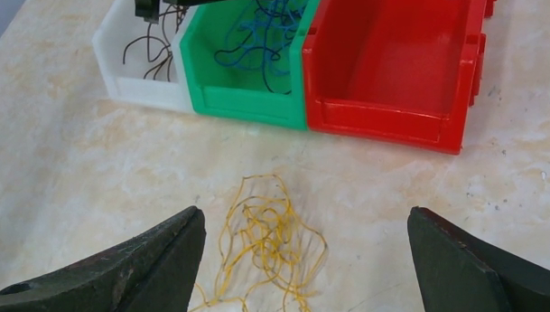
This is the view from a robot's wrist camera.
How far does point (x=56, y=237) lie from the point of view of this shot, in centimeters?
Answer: 43.7
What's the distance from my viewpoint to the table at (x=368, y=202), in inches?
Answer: 11.9
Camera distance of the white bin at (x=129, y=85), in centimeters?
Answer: 41.9
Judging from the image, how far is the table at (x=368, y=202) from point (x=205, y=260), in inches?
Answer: 5.9
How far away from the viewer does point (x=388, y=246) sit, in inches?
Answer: 11.1
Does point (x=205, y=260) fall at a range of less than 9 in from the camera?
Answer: no
